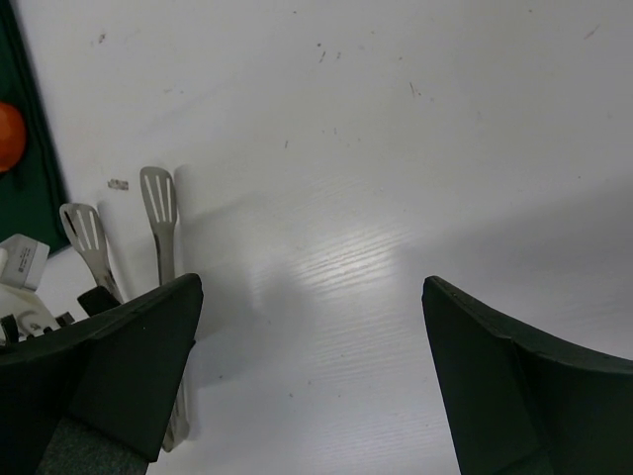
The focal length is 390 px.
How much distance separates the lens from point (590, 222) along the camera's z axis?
0.262 metres

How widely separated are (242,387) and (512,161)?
0.300 m

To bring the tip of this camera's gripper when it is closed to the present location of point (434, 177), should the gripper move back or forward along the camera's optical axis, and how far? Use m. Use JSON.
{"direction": "forward", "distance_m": 0.151}

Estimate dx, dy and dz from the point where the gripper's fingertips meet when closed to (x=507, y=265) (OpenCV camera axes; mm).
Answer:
(139, 4, 132)

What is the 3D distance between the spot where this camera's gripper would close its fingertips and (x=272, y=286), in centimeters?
20.7

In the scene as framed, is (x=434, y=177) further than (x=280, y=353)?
No

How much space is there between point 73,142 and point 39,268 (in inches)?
8.84

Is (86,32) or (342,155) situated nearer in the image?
(342,155)

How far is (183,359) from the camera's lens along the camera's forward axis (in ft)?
0.433

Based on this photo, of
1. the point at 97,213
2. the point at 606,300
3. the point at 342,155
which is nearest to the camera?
the point at 606,300

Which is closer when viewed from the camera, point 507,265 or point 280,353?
point 507,265

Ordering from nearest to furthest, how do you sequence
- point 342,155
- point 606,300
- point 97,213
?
point 606,300 → point 342,155 → point 97,213

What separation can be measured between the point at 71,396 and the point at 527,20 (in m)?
0.337

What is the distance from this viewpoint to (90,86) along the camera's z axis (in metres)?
0.435

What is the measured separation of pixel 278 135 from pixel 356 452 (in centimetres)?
28.1

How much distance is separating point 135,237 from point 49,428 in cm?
37.4

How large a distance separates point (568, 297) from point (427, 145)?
0.485ft

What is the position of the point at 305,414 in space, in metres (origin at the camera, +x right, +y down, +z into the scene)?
(-0.018, 0.157, 0.338)

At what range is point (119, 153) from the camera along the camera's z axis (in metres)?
0.418

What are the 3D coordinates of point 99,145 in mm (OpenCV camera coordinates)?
(-252, -99, 430)

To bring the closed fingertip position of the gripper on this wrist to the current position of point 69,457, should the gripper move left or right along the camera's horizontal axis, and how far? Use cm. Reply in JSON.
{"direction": "left", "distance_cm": 4.5}

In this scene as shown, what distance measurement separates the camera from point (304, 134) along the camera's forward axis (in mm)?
340

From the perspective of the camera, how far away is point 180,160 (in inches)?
15.28

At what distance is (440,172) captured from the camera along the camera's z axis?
0.298 meters

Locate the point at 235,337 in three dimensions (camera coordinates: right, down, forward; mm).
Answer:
(-84, 97, 364)

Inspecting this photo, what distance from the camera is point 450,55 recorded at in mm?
296

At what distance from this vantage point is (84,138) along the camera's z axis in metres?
0.438
